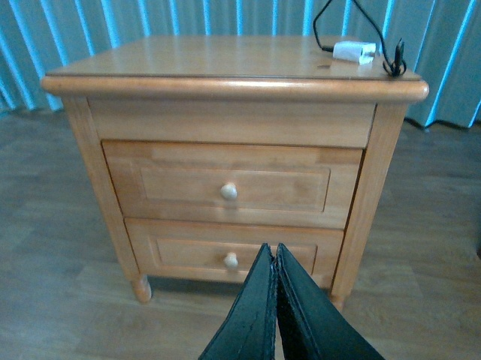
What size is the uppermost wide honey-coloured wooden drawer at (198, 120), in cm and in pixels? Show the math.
Real size ≈ 36.7 cm
Edges: (93, 117), (370, 125)
Size in pixels = sqrt((370 - 93)^2 + (125 - 117)^2) = 277 px
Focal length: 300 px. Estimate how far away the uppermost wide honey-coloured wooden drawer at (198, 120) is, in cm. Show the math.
Distance = focal length * real size / size in pixels = 300 * 36.7 / 277 = 39.7 cm
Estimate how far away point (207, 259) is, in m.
0.546
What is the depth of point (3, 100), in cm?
164.6
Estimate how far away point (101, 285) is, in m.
0.703
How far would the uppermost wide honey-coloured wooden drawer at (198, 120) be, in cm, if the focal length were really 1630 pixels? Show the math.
Distance = focal length * real size / size in pixels = 1630 * 36.7 / 277 = 216.0 cm
